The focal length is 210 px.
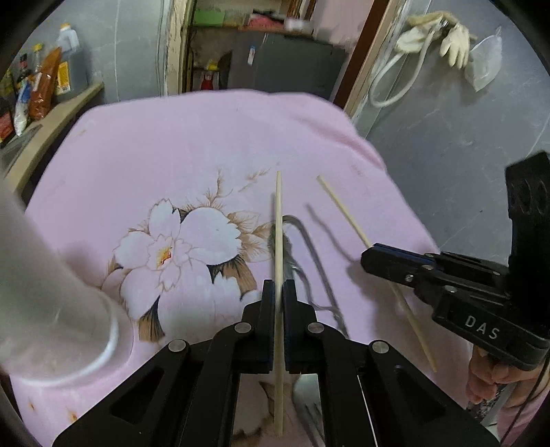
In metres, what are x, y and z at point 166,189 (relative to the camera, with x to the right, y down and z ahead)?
(-0.098, -0.038, 0.167)

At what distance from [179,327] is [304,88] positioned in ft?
4.015

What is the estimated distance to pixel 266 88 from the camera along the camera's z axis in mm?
904

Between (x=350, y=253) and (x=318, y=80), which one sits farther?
(x=318, y=80)

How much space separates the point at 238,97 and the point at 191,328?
33.0cm

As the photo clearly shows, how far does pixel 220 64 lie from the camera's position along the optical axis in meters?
1.177

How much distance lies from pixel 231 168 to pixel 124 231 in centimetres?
11.8

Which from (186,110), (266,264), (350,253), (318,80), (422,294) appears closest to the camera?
(422,294)

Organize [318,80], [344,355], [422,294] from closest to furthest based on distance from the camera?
1. [344,355]
2. [422,294]
3. [318,80]

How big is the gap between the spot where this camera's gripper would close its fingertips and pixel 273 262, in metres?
0.029

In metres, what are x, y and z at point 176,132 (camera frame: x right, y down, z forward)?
(-0.120, -0.120, 0.214)

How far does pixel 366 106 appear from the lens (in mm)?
726

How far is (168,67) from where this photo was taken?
41.8 cm

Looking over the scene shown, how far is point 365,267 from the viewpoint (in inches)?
5.57

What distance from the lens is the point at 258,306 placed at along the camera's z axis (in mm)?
99

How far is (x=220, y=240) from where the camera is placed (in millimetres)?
154

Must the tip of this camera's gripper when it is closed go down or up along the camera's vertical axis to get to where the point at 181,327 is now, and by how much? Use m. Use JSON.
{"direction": "down", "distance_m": 0.024}

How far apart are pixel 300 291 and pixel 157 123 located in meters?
0.262

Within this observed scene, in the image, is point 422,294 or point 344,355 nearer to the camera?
point 344,355

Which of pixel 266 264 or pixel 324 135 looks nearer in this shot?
pixel 266 264

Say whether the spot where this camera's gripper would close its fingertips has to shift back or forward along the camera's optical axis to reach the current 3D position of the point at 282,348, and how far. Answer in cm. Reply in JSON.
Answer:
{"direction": "back", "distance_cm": 2.4}

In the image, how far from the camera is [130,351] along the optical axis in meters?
0.092

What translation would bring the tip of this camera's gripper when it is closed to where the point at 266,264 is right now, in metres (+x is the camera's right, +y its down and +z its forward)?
(-0.007, -0.011, 0.024)

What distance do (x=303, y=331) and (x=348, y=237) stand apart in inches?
4.91

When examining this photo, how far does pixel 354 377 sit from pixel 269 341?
0.036 meters

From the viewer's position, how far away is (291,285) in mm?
115

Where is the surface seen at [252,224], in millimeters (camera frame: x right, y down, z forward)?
(-19, -6, 172)
